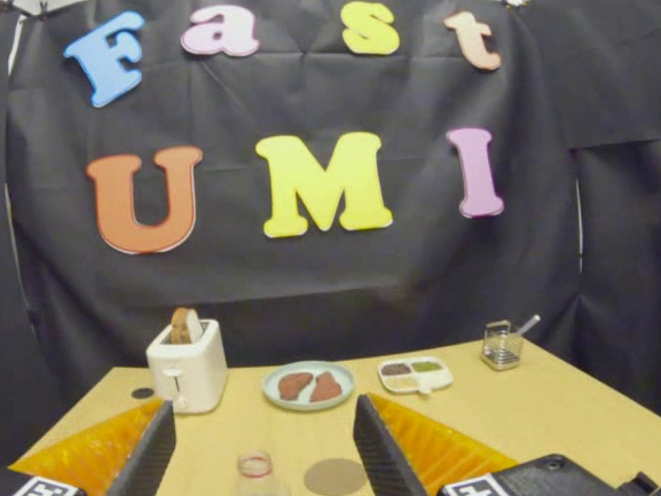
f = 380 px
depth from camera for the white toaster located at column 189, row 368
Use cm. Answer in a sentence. I'd estimate 63.6 cm.
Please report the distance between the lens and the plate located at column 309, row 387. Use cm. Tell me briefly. Somewhere near 75.1 cm.
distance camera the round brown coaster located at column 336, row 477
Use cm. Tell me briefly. Somewhere near 45.1 cm.
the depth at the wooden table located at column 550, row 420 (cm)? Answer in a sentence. It's roughly 53.6 cm from the lens.
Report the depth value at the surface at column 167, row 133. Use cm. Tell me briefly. Roughly 90.7 cm from the viewpoint.
